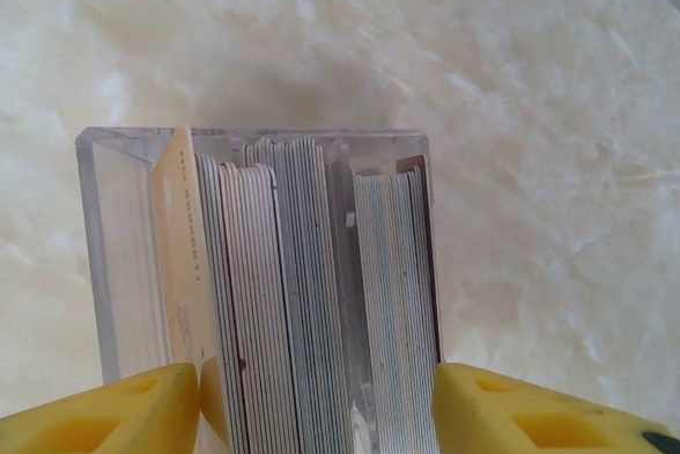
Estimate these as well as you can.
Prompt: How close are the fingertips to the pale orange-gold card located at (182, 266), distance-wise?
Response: 4.2 centimetres

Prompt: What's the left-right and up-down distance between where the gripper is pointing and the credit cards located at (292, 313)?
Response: left: 0.6 centimetres and up: 0.5 centimetres

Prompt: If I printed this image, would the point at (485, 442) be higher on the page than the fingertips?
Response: no

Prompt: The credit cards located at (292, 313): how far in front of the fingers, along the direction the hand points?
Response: 1.8 centimetres

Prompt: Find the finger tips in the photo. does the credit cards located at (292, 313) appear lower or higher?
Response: higher

